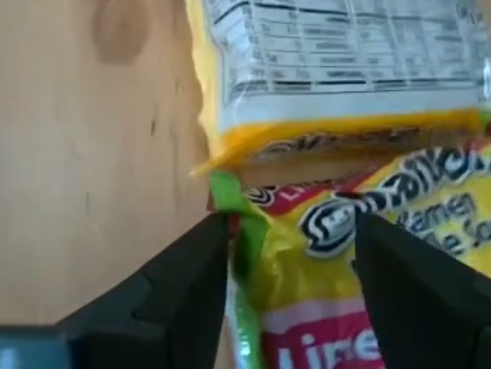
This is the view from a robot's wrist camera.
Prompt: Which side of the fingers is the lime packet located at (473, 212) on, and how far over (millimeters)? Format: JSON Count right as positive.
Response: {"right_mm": 52}

